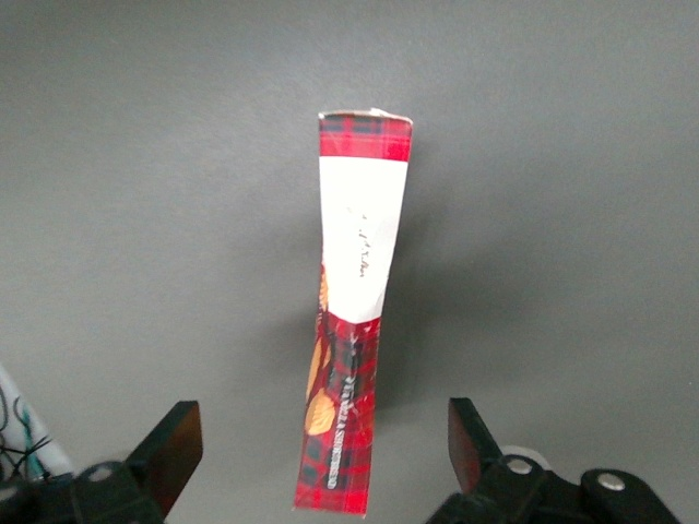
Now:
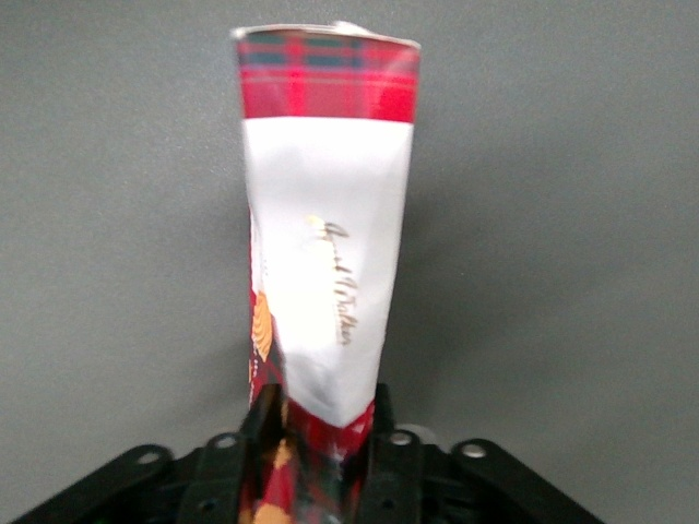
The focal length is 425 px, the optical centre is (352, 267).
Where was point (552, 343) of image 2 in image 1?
[537, 317]
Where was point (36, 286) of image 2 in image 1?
[173, 259]
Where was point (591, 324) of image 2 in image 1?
[567, 304]
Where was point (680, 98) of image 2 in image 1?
[630, 142]
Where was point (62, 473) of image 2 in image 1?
[176, 396]
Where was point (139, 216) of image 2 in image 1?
[246, 213]
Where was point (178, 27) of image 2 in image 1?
[284, 89]
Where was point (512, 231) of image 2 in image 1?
[508, 233]
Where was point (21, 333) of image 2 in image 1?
[159, 291]
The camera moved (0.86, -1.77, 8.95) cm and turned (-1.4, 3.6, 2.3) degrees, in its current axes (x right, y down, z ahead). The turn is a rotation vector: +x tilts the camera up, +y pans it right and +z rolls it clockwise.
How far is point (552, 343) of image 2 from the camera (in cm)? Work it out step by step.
Match in image 1: (537, 317)
Lens distortion: small
Without the rotation = (537, 317) rotated by (1.4, -3.6, -2.3) degrees = (507, 299)
Disparity in x = 507 - 552 = -45 px
Pixels from centre = 507 - 352 = 155 px
Depth = (focal length · move right - pixels from centre · move ahead) / disparity = (425 · 0.86 - 155 · 8.95) / (-45) = (365.5 - 1387.25) / (-45) = -1021.75 / (-45) = 22.7 cm
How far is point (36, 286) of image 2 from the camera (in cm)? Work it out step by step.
Match in image 1: (173, 259)
Lens distortion: small
Without the rotation = (173, 259) rotated by (1.4, -3.6, -2.3) degrees = (140, 256)
Disparity in x = 140 - 36 = 104 px
Pixels from centre = 140 - 352 = -212 px
Depth = (focal length · move right - pixels from centre · move ahead) / disparity = (425 · 0.86 - (-212) · 8.95) / 104 = (365.5 - (-1897.4)) / 104 = 2262.9 / 104 = 21.8 cm
